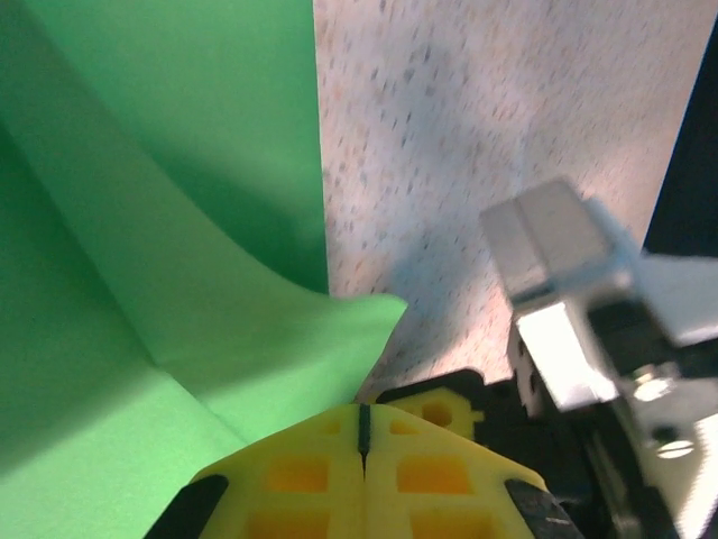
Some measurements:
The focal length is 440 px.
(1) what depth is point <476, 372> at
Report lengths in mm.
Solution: 148 mm
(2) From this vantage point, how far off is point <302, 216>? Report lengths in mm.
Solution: 114 mm
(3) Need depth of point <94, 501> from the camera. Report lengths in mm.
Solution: 96 mm
